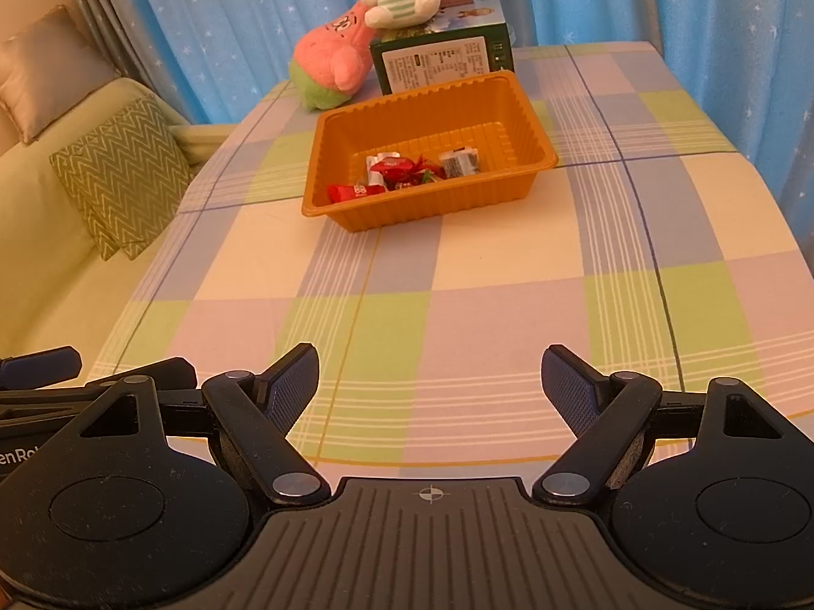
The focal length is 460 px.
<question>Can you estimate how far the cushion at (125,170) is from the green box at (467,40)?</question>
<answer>approx. 110.3 cm</answer>
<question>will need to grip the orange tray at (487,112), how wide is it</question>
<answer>approx. 27.2 cm</answer>
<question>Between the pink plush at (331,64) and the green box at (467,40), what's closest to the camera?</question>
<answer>the green box</answer>
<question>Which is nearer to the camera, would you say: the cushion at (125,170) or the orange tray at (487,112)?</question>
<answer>the orange tray</answer>
